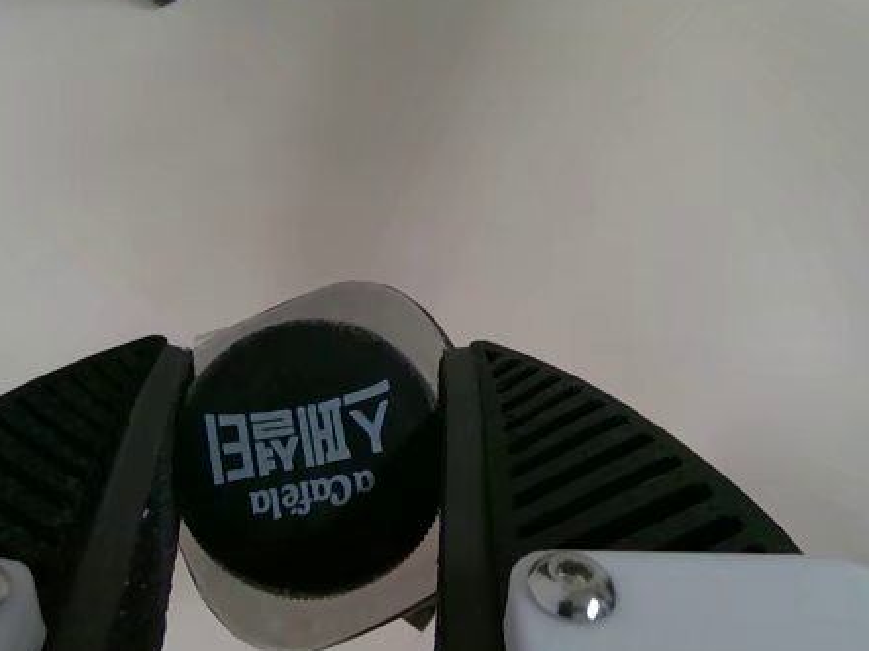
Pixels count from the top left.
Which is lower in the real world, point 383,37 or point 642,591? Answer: point 383,37
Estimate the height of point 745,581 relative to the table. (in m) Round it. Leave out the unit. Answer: 0.27
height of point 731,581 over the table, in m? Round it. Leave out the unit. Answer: 0.27
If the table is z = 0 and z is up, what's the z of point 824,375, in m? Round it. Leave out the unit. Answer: 0.00
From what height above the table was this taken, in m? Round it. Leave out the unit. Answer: 0.34
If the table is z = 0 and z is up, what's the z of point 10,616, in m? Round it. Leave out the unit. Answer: 0.27
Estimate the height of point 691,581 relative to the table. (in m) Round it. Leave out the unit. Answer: 0.27
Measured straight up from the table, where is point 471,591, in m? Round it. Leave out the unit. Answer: 0.26
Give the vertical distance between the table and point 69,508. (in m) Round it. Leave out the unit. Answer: 0.25
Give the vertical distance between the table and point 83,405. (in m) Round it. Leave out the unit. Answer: 0.24
